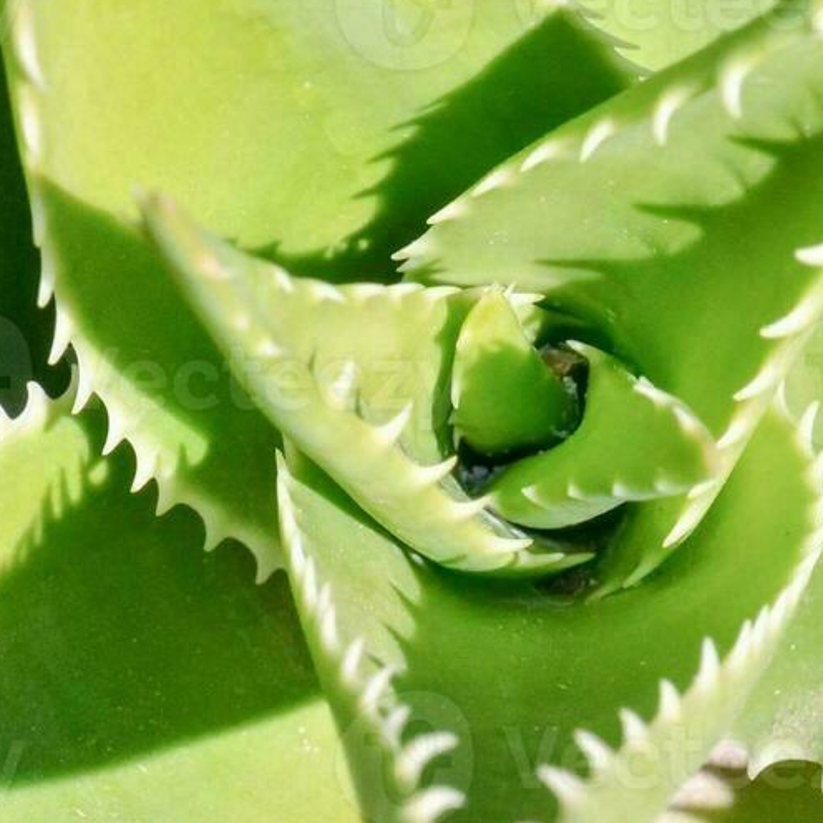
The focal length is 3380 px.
### At what distance from the camera does the green leaf located at (x=805, y=115) appear? No need to be exact.
Around 0.52 m.

### Next, the distance between the spot at (x=752, y=329) and the green leaf located at (x=805, y=115). No need to be exact.
~0.04 m

### Kindly provide the distance between the spot at (x=379, y=579) and the central rosette located at (x=450, y=409). No need to be exact.
The distance is about 0.04 m.

### What's the camera depth reading for the central rosette? No need to be exact.
0.59 m.

### distance from camera to the spot at (x=752, y=329)? No need to be exact.
That's 0.55 m.

### So how far away from us is the spot at (x=322, y=85) in this picture? No need to be exact.
The camera is 0.58 m from the spot at (x=322, y=85).

### What is the distance between the camera and the spot at (x=379, y=579)? No need to be exact.
It's about 0.58 m away.

### Let me know the depth of the spot at (x=364, y=135). No need to be exact.
About 0.58 m from the camera.

